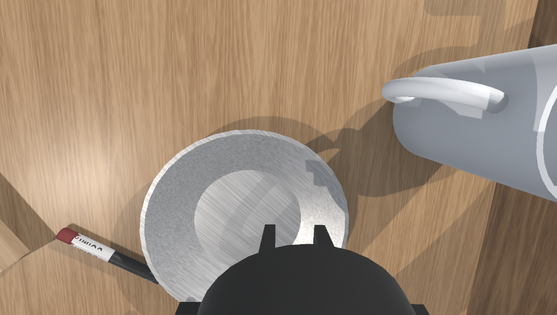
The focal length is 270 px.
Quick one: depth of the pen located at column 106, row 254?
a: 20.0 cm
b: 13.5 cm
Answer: a
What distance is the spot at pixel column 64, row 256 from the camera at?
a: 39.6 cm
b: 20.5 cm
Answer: b
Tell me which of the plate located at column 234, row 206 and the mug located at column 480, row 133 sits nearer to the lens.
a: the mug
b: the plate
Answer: a
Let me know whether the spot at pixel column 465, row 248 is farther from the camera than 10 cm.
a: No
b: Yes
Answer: b
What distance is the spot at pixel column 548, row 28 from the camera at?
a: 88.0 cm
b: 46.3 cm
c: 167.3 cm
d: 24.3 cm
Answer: b
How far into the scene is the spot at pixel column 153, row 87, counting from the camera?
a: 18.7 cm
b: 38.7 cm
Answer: a
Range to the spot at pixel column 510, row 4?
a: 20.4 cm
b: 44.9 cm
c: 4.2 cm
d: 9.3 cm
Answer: a
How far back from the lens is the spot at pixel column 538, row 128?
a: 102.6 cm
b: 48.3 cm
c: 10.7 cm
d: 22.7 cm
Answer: c
